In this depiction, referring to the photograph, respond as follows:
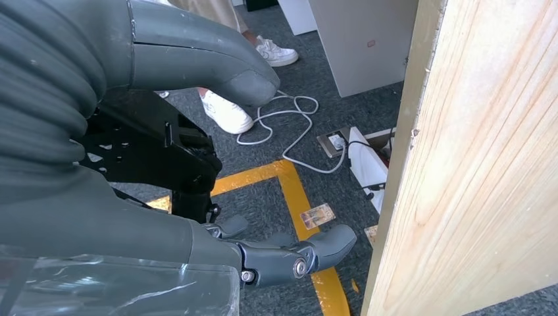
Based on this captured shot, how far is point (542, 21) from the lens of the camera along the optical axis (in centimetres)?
12.0

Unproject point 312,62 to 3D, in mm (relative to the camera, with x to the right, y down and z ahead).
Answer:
(191, -547, 1555)

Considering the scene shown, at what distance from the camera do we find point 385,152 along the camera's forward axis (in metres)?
0.85

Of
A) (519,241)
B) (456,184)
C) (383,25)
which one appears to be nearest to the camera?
(456,184)

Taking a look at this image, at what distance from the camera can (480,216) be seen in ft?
0.82

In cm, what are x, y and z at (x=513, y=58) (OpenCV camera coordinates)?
(11.0, -4.8, 13.0)

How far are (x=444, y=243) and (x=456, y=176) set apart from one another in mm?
118

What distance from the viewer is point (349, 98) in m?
1.27

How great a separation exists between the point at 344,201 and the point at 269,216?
9.39 inches

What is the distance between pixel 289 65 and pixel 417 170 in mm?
1484

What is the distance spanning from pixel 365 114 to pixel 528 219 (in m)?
0.94

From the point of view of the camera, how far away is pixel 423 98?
0.13m

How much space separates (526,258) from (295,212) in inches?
22.39

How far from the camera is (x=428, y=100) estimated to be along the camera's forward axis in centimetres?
13.4

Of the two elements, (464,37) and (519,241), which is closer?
(464,37)

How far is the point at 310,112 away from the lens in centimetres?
123.7

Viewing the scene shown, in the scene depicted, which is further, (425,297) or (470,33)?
(425,297)

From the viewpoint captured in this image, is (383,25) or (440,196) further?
(383,25)

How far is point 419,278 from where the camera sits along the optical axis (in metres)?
0.33

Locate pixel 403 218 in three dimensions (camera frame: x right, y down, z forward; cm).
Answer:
(9.5, 4.3, 21.4)

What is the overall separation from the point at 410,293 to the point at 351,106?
3.154 ft

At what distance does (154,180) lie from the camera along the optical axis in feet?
1.34

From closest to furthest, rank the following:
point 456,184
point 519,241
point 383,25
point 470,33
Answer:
1. point 470,33
2. point 456,184
3. point 519,241
4. point 383,25
